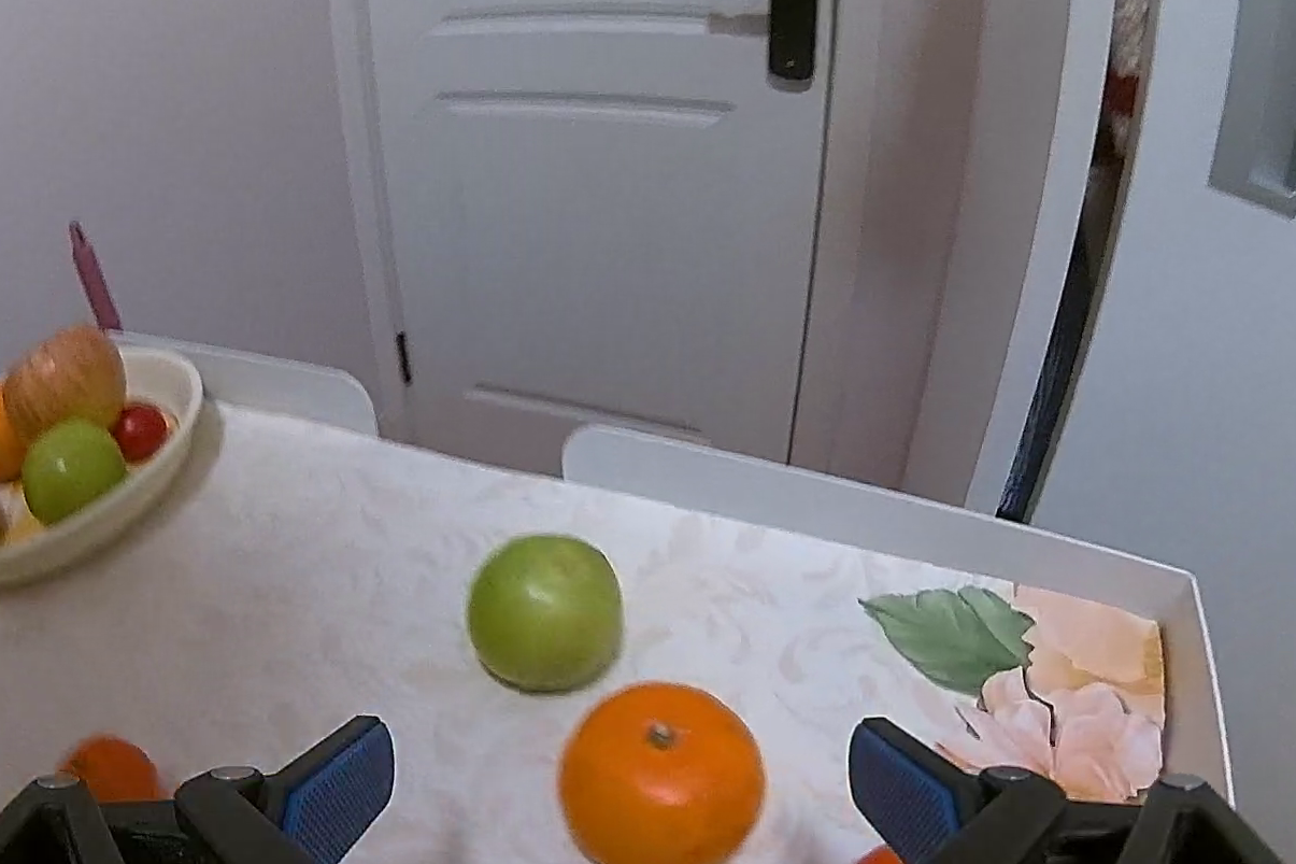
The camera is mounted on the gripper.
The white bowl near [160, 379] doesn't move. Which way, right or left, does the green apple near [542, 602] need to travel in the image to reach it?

Left

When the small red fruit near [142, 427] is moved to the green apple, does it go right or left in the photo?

Right

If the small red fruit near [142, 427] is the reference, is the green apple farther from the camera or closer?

Closer

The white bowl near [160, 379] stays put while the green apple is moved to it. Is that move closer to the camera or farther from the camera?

Farther

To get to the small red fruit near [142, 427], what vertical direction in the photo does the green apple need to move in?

Up

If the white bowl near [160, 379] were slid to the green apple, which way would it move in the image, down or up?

Down

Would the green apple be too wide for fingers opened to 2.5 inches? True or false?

False

